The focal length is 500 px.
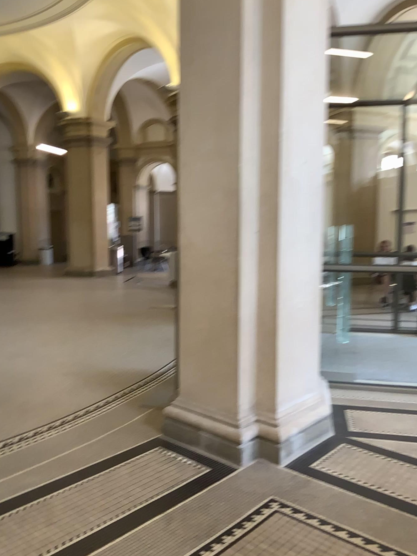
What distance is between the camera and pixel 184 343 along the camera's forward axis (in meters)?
3.54

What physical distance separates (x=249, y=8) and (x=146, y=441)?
2916 mm

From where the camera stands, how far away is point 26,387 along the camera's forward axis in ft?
14.9

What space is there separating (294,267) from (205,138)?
1033 millimetres

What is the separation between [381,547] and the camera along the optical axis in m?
2.36

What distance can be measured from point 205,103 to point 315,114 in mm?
730

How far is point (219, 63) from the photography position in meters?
3.17

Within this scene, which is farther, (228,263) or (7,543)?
(228,263)

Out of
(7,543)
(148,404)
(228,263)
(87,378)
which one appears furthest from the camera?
(87,378)

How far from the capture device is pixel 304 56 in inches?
127

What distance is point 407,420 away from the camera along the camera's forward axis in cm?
388

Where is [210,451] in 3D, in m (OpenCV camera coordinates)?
(0.01, 1.13, 3.29)

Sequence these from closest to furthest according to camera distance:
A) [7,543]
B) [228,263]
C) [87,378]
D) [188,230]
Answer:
[7,543], [228,263], [188,230], [87,378]

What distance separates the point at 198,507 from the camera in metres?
2.69

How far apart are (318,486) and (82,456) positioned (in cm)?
150

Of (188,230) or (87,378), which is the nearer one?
(188,230)

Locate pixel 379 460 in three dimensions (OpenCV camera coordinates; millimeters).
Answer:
(1094, 1170, 3221)

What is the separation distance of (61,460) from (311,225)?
2228 mm

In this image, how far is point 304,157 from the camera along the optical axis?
10.7ft

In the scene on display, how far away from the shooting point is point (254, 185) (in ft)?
10.6

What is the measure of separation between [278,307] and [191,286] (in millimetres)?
612

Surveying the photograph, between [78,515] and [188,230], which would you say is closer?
[78,515]

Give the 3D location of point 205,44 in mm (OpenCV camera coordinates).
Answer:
(-21, -1507, 3230)
